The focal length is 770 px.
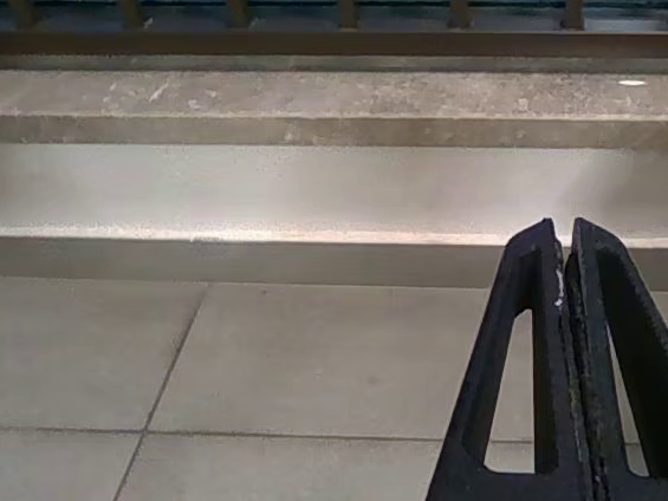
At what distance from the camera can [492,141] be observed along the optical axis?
2.765 ft

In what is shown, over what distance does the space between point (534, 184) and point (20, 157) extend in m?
0.625

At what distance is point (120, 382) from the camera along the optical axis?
39.49 inches

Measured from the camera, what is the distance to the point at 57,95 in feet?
3.187

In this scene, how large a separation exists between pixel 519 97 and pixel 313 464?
0.472 metres

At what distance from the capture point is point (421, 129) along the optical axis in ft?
2.812

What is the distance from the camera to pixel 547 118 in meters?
0.816

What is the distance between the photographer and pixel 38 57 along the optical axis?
39.62 inches

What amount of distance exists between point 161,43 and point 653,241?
63.7cm

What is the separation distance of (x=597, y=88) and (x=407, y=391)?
0.419 meters

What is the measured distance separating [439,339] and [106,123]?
46.0 cm

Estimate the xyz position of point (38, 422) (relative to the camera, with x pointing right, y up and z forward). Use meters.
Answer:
(-0.336, -0.202, 0.980)

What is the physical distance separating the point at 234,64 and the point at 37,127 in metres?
0.232

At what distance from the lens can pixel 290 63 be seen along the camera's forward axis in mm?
938

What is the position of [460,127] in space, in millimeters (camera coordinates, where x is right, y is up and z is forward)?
(142, 138, 844)

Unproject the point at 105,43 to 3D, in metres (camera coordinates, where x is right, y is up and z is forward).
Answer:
(-0.256, 0.241, 0.975)

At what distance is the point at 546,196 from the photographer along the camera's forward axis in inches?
35.81

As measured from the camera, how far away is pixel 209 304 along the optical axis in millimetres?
1071
